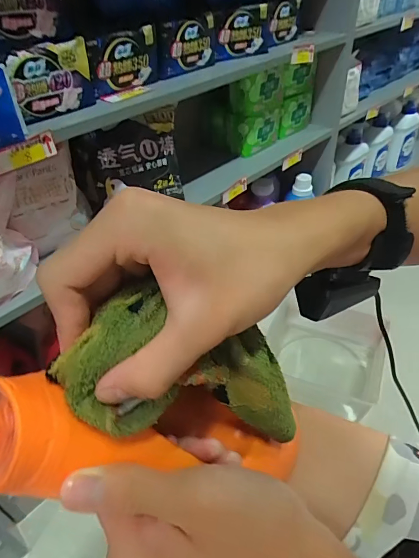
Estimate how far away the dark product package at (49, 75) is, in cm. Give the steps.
Endpoints: (9, 82), (88, 59)
Physical size ≈ 11.7 cm
Size in pixels = sqrt((88 - 9)^2 + (82 - 59)^2) = 82 px
Focal length ≈ 380 px
Distance from the camera = focal length * physical size / size in pixels = 380 * 11.7 / 82 = 54.2 cm
